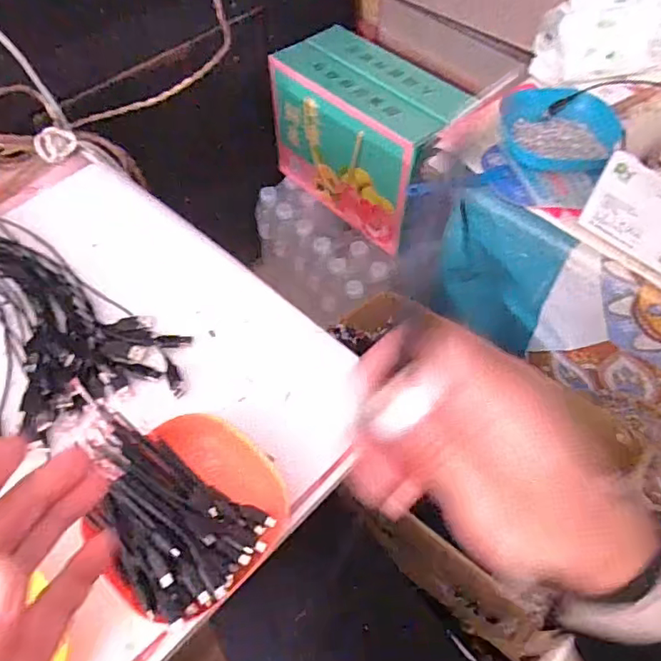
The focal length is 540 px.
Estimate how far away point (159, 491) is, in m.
0.392
